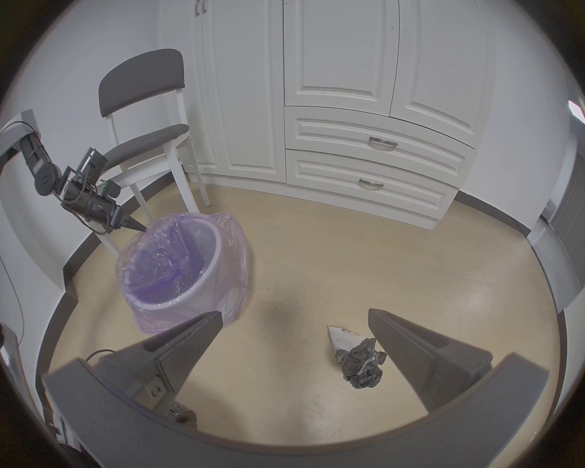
(1) What's the z-distance of the point at [300, 335] from the camera? Give it in millimetres.
Solution: 377
(2) From where this photo was taken, how far away is the point at [227, 370]? Give it in millimetres.
Solution: 303
(3) please estimate depth for the point at [257, 221]
Give it in millimetres.
Solution: 706
(4) Taking 340 mm as the threshold, is the point at [314, 275] beyond it from the camera?
Solution: yes
(5) Which would the camera see as farther away: the point at [301, 196] or the point at [341, 268]?
Solution: point at [301, 196]
